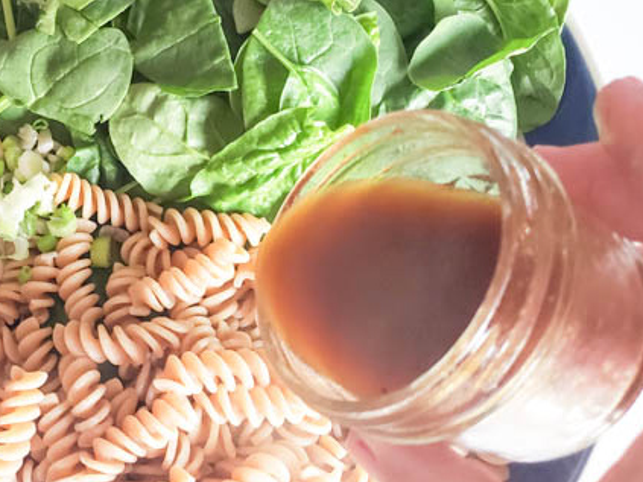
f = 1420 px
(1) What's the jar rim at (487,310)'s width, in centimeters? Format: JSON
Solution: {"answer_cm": 6.5}
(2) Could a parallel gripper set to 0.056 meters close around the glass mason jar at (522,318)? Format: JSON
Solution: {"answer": false}
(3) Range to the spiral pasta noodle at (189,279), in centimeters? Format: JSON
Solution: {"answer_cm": 40.0}
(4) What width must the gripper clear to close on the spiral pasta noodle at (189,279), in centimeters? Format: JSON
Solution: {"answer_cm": 1.1}
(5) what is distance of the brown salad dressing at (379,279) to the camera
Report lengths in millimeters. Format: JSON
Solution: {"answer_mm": 326}
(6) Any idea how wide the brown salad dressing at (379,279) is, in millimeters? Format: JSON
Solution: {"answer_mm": 57}
